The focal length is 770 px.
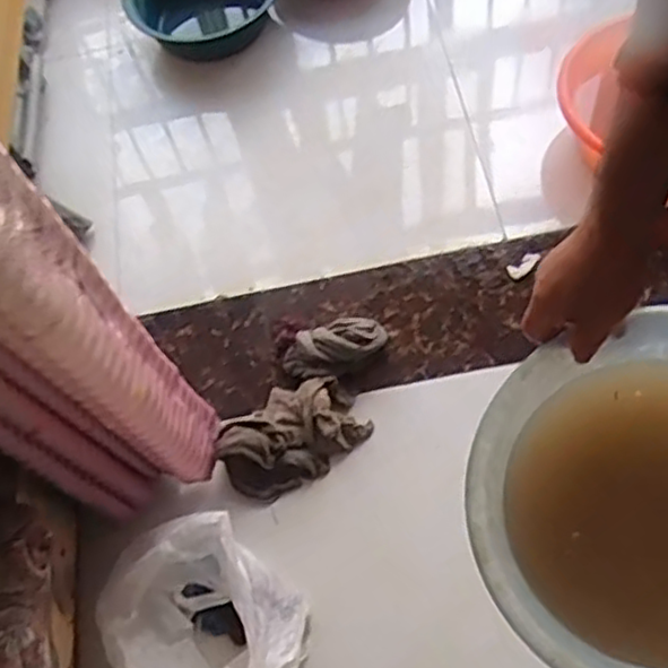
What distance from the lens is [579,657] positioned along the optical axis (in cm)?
57.1

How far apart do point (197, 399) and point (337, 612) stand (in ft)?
1.354

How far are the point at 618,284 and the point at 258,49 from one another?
188.7cm

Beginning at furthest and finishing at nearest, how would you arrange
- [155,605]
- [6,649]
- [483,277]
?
[483,277]
[155,605]
[6,649]

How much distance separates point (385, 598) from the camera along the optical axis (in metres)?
1.254

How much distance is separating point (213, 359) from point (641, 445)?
1.009m

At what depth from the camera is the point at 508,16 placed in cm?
267.2

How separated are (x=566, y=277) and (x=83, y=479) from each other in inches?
33.28

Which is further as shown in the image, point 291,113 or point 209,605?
point 291,113

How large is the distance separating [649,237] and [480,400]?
85.4 centimetres

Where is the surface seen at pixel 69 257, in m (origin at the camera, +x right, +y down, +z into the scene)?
(-0.299, -0.087, 0.875)

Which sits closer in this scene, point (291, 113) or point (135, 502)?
point (135, 502)

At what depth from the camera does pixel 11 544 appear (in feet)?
3.217

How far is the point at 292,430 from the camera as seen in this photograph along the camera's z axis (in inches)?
54.58

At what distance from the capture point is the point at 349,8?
6.925 feet

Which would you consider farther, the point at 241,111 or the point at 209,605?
the point at 241,111

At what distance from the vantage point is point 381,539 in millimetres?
1283

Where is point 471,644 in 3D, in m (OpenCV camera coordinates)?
(0.224, 0.504, 1.248)

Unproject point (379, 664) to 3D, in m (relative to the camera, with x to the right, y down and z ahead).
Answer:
(0.072, 0.528, 1.230)

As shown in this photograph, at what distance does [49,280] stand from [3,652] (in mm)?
451

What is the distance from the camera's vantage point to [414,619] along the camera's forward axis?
125.2 cm

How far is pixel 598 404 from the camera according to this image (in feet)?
2.260

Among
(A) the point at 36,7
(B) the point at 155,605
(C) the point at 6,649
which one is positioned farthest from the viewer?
(A) the point at 36,7
